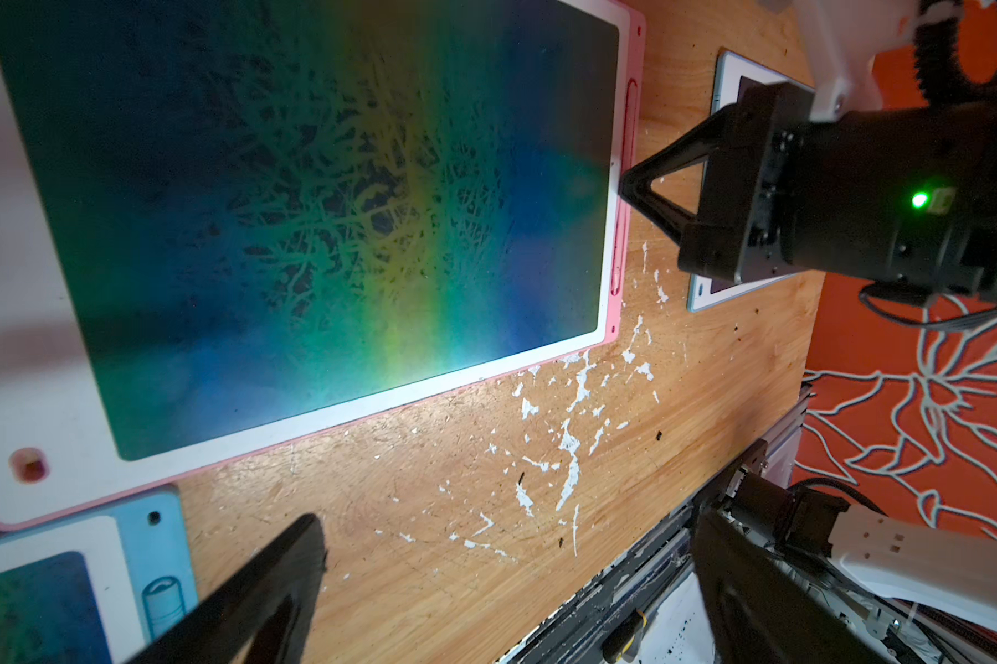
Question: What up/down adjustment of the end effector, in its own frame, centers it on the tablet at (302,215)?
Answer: up by 59 mm

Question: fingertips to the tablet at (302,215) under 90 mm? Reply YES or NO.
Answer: NO

